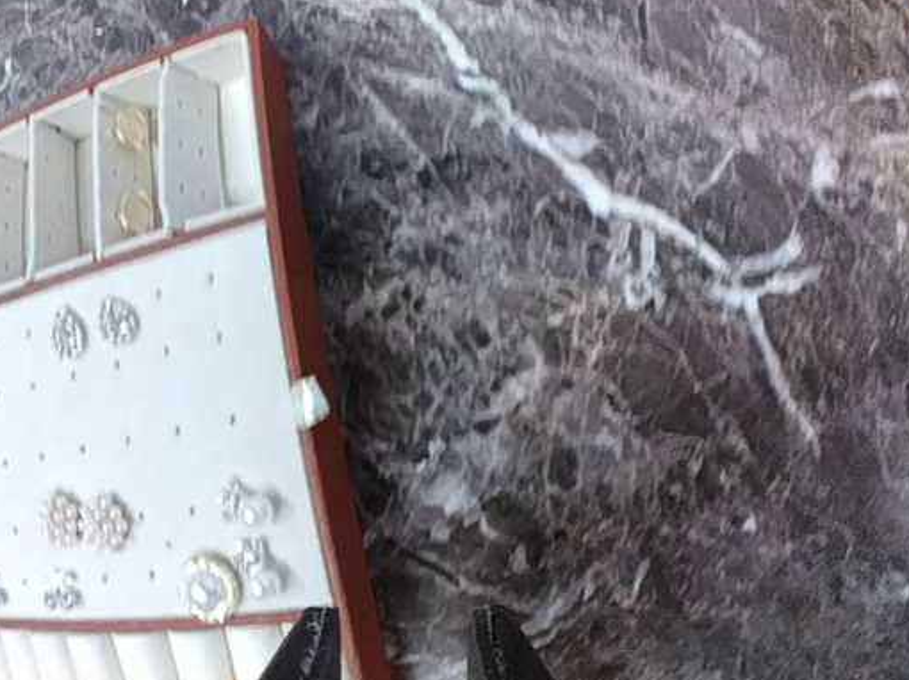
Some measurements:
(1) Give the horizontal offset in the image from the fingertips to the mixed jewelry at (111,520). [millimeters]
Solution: left: 69 mm
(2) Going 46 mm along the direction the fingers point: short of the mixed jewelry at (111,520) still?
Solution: nope
